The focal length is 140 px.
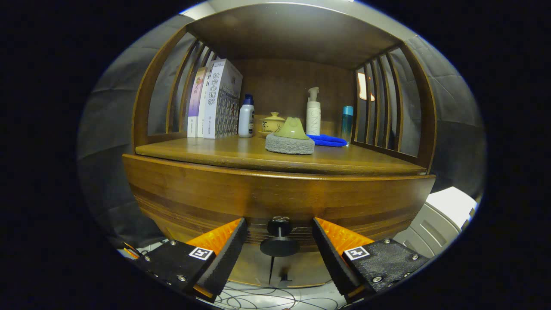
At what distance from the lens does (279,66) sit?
406 mm

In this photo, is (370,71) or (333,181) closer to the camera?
(333,181)

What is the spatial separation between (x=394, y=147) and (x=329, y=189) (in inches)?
10.33

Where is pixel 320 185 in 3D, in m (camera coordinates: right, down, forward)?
(0.040, 0.028, 0.131)

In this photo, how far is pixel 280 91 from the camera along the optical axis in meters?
0.43

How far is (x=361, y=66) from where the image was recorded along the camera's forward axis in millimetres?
337

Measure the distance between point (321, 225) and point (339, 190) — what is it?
0.04 m

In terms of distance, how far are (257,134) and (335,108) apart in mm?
299

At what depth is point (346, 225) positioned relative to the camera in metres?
0.14

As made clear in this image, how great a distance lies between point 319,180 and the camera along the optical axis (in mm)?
129

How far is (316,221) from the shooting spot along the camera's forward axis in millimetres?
131

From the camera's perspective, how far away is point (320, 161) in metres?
0.16

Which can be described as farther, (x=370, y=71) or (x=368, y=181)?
(x=370, y=71)

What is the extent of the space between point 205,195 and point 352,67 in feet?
2.07

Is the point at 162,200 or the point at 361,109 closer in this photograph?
the point at 162,200

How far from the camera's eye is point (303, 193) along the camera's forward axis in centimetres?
13.2

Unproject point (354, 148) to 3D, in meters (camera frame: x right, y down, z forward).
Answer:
(0.192, -0.035, 0.326)

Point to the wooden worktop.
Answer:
(215, 150)
